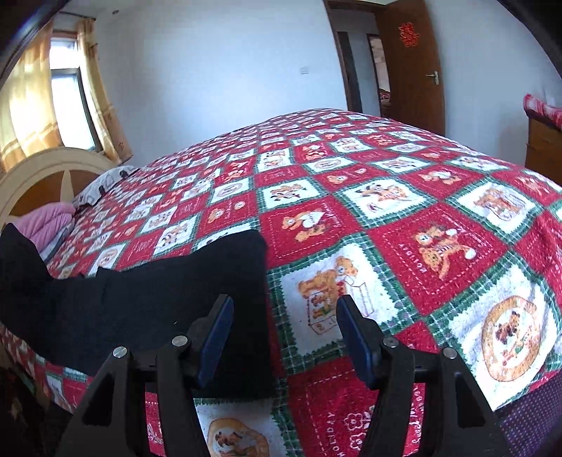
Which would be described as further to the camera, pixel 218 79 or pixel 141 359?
pixel 218 79

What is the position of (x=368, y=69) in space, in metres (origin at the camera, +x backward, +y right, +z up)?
(-2.904, 1.634, 3.312)

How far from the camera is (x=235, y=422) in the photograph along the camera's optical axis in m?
0.105

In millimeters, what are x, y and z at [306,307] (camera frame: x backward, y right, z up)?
(-154, 18, -48)

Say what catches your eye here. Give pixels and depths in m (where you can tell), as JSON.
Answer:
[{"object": "bed", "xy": [439, 246], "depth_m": 0.137}, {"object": "black pants", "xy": [148, 302]}]

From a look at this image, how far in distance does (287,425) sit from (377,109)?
466.5cm

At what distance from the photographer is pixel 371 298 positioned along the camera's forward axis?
0.446 feet

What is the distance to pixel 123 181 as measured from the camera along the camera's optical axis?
1078 millimetres

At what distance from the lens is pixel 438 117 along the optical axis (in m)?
1.573

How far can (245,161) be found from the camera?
0.536 metres

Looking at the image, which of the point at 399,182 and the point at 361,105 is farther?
the point at 361,105

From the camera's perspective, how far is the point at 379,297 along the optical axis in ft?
0.438

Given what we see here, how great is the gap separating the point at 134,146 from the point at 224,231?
258.4cm

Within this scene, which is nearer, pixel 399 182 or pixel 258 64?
pixel 399 182

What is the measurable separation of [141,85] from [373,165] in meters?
2.635

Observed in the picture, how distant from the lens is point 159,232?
34.6 centimetres

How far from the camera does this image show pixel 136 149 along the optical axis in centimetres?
192.9

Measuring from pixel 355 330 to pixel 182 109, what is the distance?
2.541m
